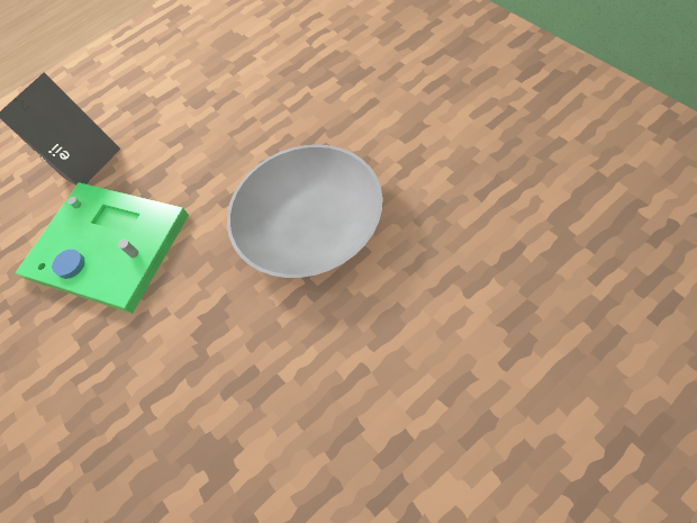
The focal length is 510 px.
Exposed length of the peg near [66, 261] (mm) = 7 mm
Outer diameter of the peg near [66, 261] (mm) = 26 mm
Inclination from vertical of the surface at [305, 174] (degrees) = 56 degrees
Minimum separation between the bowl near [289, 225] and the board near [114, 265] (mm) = 53 mm
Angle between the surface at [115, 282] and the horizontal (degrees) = 0 degrees
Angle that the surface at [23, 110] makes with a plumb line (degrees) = 19 degrees
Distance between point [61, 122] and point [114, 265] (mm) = 155 mm
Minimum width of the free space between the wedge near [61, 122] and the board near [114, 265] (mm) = 5 mm
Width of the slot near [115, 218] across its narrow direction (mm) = 21 mm
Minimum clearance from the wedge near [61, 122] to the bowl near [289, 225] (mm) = 168 mm
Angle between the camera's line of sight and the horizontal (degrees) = 60 degrees
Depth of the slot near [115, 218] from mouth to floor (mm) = 5 mm
